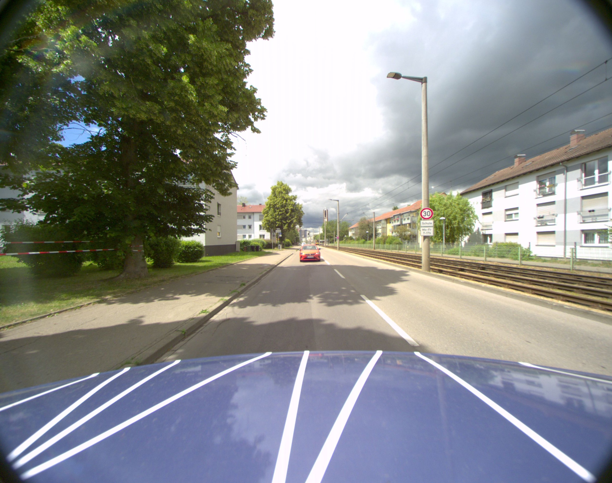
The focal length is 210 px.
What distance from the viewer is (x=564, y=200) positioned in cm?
1886

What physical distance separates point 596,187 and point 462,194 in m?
14.6

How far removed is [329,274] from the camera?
11360mm

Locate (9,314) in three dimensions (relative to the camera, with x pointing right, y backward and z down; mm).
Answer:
(-6408, -4627, 1508)

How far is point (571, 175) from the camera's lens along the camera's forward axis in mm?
18410

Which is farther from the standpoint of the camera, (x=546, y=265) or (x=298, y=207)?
(x=298, y=207)

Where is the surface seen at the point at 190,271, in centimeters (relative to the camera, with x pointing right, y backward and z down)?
(-628, -1161, 151)

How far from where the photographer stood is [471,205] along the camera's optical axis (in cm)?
3019

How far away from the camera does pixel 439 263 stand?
16.1m

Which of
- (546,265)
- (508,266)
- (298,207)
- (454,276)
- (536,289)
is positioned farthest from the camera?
(298,207)

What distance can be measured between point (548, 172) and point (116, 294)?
32595 millimetres

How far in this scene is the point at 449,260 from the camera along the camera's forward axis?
739 inches

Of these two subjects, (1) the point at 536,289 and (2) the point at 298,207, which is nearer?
(1) the point at 536,289

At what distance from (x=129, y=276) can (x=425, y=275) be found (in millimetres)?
12323

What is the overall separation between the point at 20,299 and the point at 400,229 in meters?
48.4

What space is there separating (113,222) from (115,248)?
1.50 m

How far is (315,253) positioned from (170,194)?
1213cm

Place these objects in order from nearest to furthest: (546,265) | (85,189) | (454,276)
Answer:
(85,189) < (454,276) < (546,265)

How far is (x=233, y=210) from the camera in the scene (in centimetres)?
2911

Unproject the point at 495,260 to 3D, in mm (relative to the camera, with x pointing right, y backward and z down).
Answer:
(14554, -16586, 1302)

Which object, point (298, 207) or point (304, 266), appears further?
point (298, 207)

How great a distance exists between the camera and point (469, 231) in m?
26.8

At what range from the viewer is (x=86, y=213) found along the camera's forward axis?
20.2 feet
